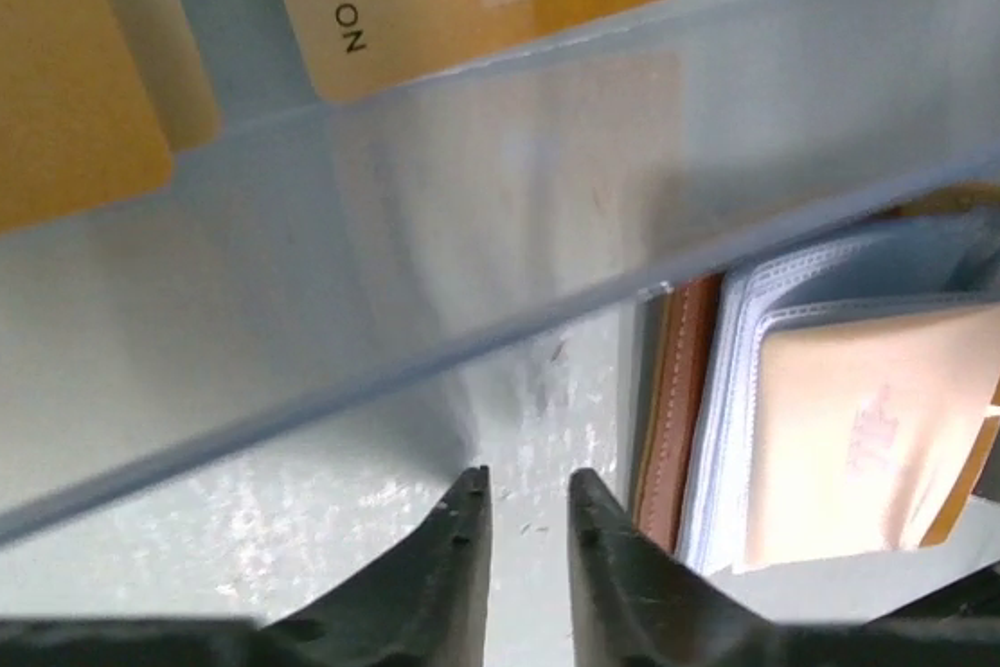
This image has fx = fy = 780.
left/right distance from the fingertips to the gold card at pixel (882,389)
Right 7.5 cm
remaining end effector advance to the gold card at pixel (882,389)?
About 2.3 cm
